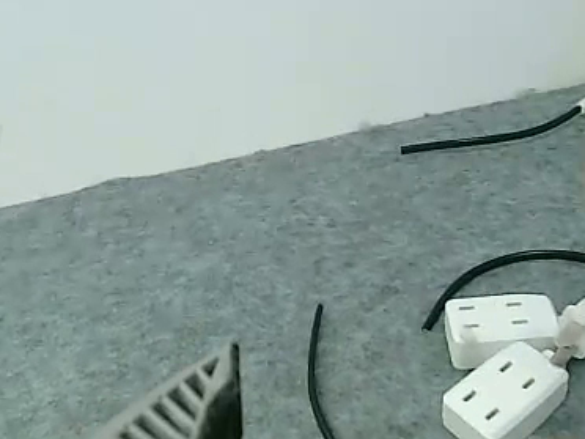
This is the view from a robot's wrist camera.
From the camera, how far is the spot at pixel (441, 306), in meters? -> 0.354
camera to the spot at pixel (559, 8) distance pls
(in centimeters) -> 48.9
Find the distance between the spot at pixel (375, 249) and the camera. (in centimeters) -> 40.4
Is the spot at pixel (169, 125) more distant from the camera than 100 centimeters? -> No
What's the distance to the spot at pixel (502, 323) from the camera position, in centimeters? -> 31.7
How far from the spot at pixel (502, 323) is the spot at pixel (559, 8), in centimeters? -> 27.3
